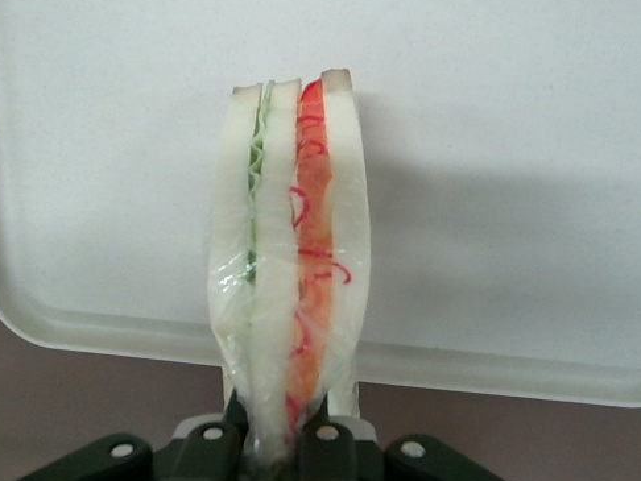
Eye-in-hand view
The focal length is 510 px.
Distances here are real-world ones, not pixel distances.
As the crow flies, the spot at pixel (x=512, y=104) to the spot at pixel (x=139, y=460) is 20.7 cm.
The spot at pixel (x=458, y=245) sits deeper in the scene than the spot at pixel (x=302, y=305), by 12.0 cm.
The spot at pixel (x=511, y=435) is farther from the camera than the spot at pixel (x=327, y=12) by 7.4 cm.
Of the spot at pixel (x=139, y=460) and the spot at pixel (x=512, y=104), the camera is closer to the spot at pixel (x=139, y=460).
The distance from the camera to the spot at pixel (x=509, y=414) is 29.2 cm.
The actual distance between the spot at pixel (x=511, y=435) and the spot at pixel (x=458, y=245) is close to 12.4 cm.
